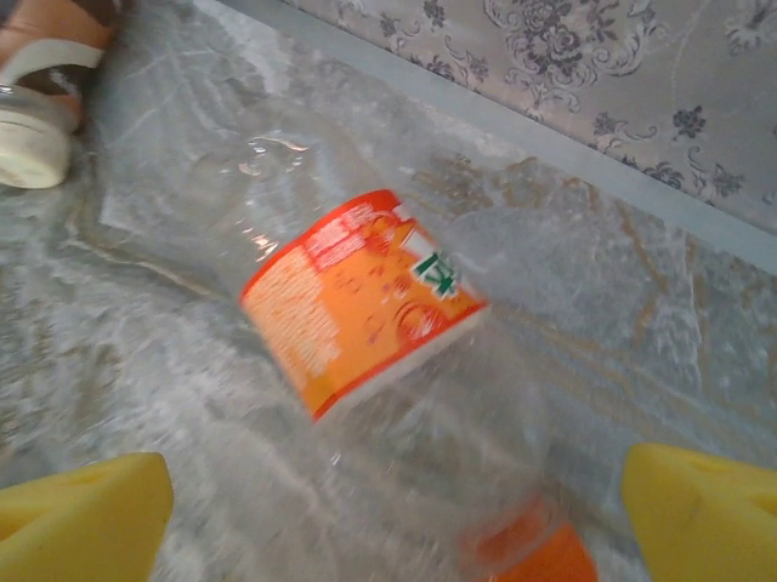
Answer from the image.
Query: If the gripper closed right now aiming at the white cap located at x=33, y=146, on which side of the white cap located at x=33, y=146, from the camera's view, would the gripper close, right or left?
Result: Right.
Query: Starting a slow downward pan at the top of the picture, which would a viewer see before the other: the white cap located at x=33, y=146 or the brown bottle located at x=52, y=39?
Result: The brown bottle.
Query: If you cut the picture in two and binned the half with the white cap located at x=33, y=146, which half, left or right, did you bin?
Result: Left.
